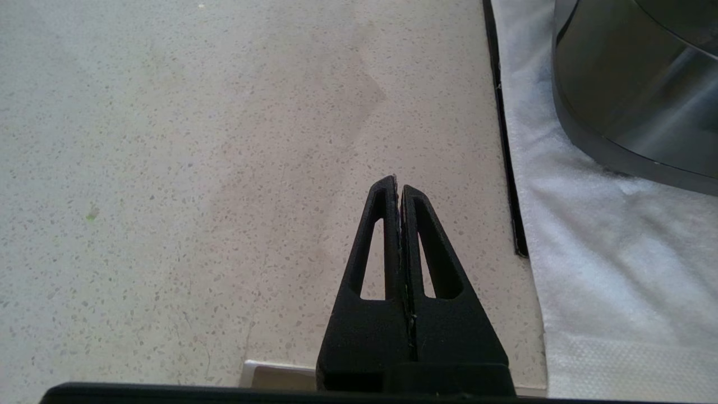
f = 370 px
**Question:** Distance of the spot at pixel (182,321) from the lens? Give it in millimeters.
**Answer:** 276 mm

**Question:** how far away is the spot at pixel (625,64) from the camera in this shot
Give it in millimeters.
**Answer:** 252 mm

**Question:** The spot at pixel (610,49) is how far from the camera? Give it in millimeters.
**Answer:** 257 mm

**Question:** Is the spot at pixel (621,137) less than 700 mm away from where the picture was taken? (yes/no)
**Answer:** Yes

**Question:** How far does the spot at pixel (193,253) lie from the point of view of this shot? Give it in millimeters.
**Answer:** 302 mm

